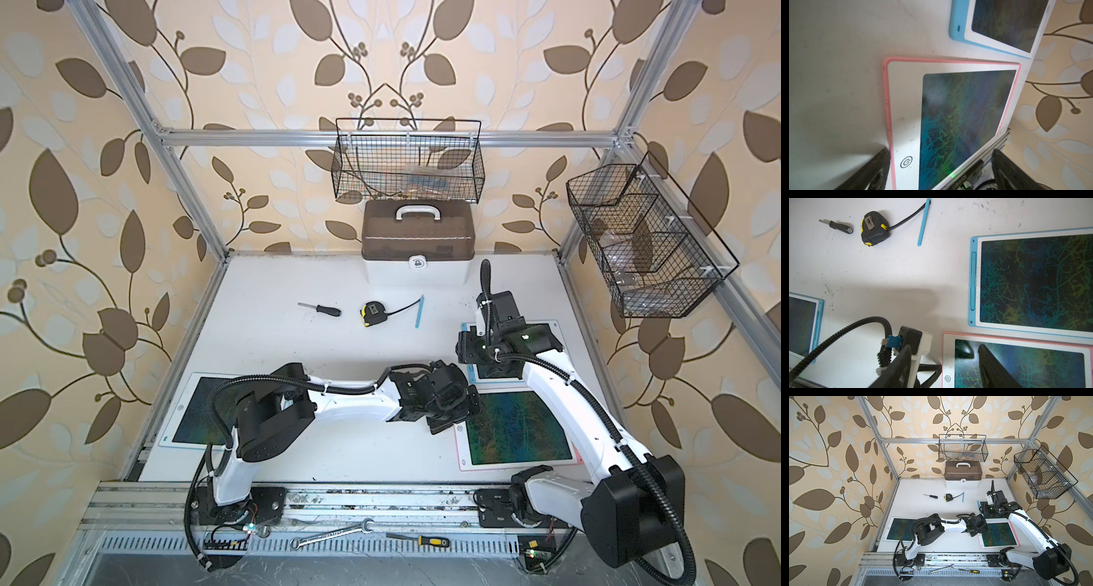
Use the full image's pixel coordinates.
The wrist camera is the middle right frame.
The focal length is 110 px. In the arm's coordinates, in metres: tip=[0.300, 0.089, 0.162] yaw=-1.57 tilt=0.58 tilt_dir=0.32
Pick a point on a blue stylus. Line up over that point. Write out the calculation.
Blue stylus: pixel (923, 223)
Where the gripper would land: (956, 321)
Error right in the image ~ -0.081 m
Error up in the image ~ 0.231 m
Image right, in the arm's axes = (cos(yaw), sin(yaw)) = (cos(-1.57), sin(-1.57)) = (0.001, -1.000)
Image up, in the arm's axes = (-sin(yaw), cos(yaw)) = (1.000, 0.001)
Move = error right * image right + error up * image up = -0.081 * (0.001, -1.000) + 0.231 * (1.000, 0.001) = (0.231, 0.081) m
Goal = tip + move = (0.300, 0.089) + (0.231, 0.081) = (0.531, 0.170) m
Length of the move = sqrt(0.231**2 + 0.081**2) = 0.245 m
Already lined up (within 0.02 m)? 0.245 >= 0.02, so no
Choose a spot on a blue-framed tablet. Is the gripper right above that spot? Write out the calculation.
Blue-framed tablet: pixel (1035, 279)
Where the gripper would land: (956, 321)
Error right in the image ~ 0.160 m
Error up in the image ~ 0.084 m
Image right, in the arm's axes = (cos(yaw), sin(yaw)) = (cos(-1.57), sin(-1.57)) = (0.001, -1.000)
Image up, in the arm's axes = (-sin(yaw), cos(yaw)) = (1.000, 0.001)
Move = error right * image right + error up * image up = 0.160 * (0.001, -1.000) + 0.084 * (1.000, 0.001) = (0.084, -0.160) m
Goal = tip + move = (0.300, 0.089) + (0.084, -0.160) = (0.384, -0.071) m
Length of the move = sqrt(0.084**2 + (-0.160)**2) = 0.181 m
Lined up (within 0.02 m)? 0.181 >= 0.02, so no
